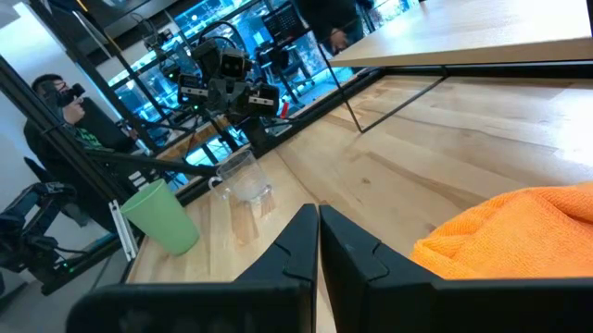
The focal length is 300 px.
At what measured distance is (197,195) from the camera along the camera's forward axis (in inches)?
29.70

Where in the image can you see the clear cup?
(241, 175)

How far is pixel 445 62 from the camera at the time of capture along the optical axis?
10.11 inches

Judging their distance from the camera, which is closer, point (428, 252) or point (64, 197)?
point (428, 252)

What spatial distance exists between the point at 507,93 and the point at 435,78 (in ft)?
0.638

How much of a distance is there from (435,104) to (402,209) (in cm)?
26.1

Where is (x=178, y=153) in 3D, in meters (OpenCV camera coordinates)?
(-0.662, -0.077, 1.710)

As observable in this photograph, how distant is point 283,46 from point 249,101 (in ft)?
13.751

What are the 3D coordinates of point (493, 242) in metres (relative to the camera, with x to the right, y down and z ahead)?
(0.130, 0.050, 0.197)

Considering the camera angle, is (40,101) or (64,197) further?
(64,197)

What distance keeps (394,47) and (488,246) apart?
0.807ft

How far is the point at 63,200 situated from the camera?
754mm

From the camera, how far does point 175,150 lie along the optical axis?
5.592 ft

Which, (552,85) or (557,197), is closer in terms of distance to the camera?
(557,197)

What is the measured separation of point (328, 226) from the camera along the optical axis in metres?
0.089

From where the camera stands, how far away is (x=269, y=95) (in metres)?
0.594

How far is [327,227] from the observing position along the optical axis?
0.089 metres

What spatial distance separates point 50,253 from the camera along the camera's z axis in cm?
72.9
